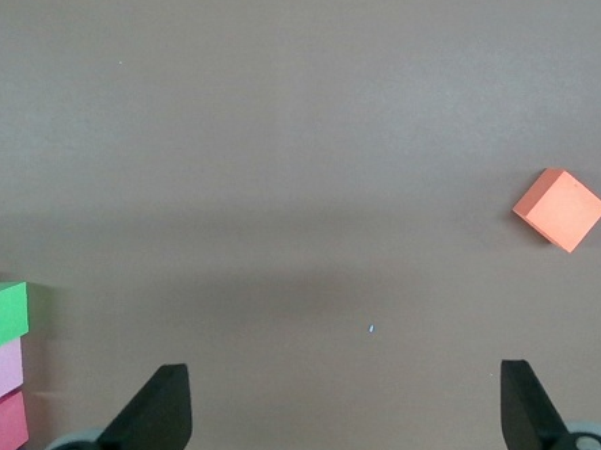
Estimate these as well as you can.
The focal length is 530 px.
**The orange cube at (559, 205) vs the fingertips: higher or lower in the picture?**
higher

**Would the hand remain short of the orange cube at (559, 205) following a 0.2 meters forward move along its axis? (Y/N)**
Y

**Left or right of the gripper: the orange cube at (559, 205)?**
right

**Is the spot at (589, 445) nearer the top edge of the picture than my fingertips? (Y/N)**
N

